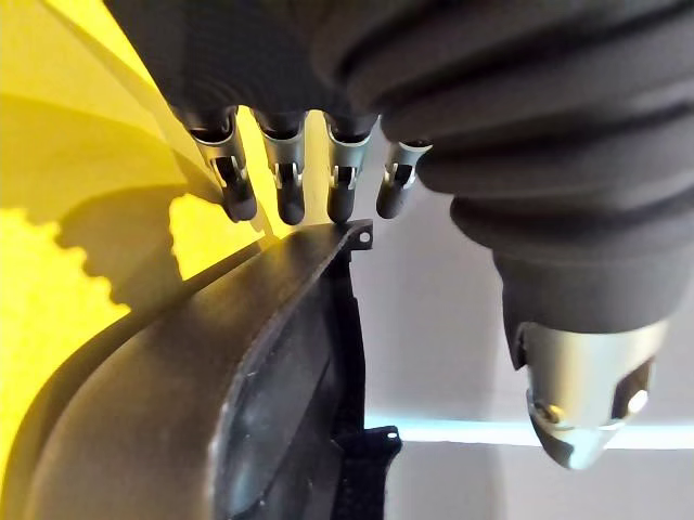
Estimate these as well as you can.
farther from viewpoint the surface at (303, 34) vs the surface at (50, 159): the surface at (50, 159)
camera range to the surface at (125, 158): 11.3 centimeters
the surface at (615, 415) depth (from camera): 10.3 centimeters
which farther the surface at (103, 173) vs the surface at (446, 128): the surface at (103, 173)
